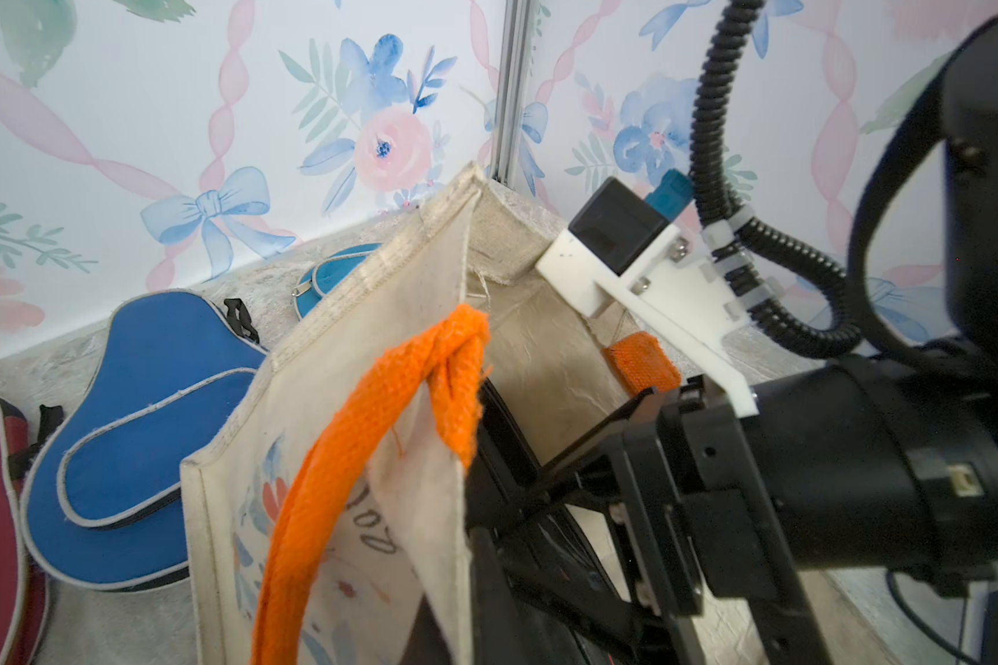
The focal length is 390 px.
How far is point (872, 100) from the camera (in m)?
0.39
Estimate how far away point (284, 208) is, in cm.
54.1
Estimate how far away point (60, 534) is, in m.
0.26
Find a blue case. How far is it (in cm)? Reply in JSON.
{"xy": [99, 499], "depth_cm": 27.1}
